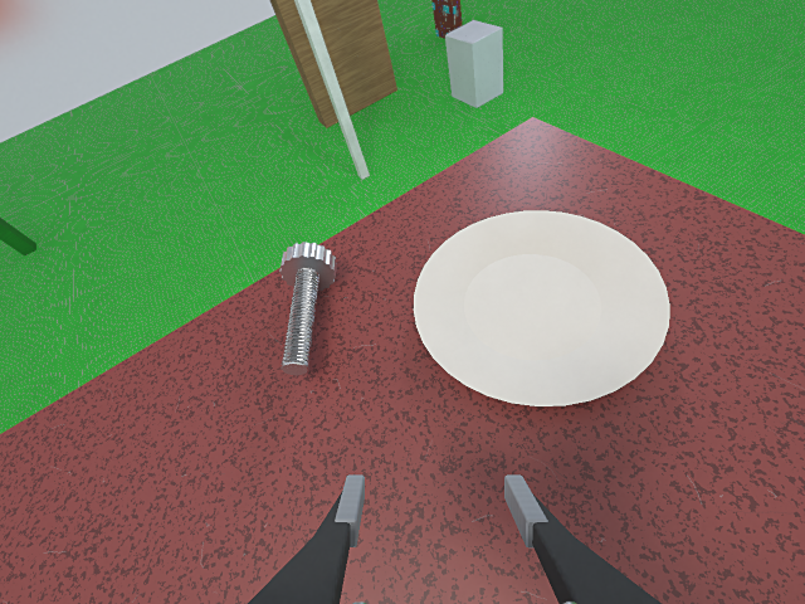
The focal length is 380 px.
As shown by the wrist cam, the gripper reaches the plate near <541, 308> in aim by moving up.
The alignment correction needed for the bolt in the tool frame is 91 millimeters left and 62 millimeters up.
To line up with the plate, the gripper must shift right.
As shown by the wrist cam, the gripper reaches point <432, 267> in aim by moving up.
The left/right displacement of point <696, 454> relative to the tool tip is 154 millimeters right.
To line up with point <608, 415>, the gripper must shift right.
